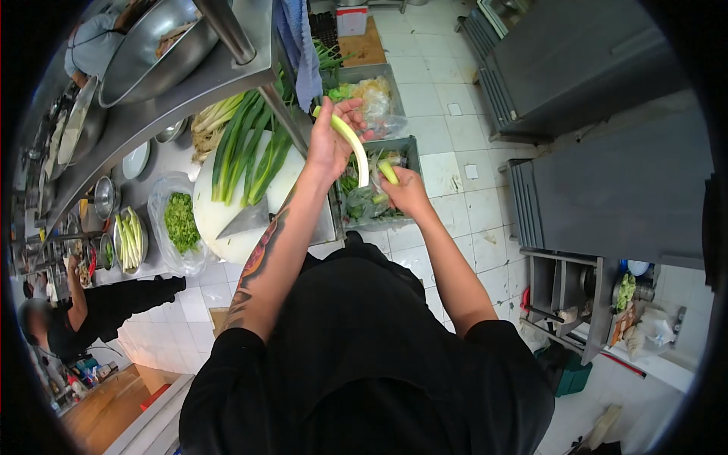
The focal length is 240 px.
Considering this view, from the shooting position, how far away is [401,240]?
1.46m

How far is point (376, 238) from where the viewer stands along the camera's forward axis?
1484 millimetres

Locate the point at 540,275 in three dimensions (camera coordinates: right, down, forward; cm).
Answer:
(132.3, 31.6, 137.9)

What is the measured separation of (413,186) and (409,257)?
1.08 m

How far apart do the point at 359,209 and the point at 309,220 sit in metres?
0.65

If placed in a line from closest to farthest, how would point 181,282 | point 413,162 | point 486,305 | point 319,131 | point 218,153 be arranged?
point 319,131 < point 486,305 < point 218,153 < point 413,162 < point 181,282

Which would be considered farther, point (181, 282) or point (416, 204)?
point (181, 282)

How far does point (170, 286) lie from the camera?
1213 mm

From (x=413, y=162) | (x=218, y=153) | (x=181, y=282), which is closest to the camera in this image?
(x=218, y=153)

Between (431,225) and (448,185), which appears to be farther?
(448,185)

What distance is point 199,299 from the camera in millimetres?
1428

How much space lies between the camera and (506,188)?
1.51 m

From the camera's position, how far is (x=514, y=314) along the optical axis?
152.1 cm

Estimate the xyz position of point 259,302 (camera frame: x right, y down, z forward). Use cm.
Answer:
(-17.1, 11.1, 33.9)

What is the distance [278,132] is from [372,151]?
54.8cm

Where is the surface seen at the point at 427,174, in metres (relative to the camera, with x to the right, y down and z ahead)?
(0.423, -0.398, 1.508)

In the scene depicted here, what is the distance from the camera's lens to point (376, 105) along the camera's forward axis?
89.2 cm

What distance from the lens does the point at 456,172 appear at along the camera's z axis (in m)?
1.47

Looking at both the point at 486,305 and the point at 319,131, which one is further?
the point at 486,305

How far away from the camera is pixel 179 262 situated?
560 mm

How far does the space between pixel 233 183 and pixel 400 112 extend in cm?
69.6

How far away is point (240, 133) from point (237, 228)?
0.26 metres

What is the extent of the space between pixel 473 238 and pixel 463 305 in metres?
1.24
